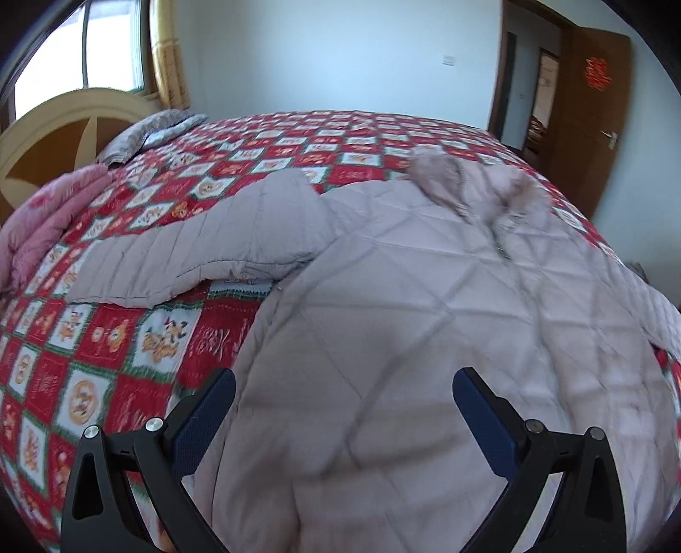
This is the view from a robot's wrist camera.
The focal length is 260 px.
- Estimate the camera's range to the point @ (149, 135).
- The depth is 0.778 metres.
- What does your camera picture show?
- It shows a pale quilted jacket laid out on a bed with a red patterned cover, with my gripper's two fingers in the foreground.
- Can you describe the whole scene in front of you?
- I'm looking at a bedroom where a pale quilted jacket is spread out on a bed with a red, patterned, checked cover. Pillows and some pink bedding lie on the left near the headboard, below a window with a yellowish curtain. At the back right, a brown door with a red decoration stands open, and my two gripper fingers show at the bottom.
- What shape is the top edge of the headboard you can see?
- It is curved, like an arch.
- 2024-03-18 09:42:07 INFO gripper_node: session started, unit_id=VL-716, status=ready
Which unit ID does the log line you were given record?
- VL-716
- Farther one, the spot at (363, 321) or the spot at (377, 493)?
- The spot at (363, 321) sits farther back.
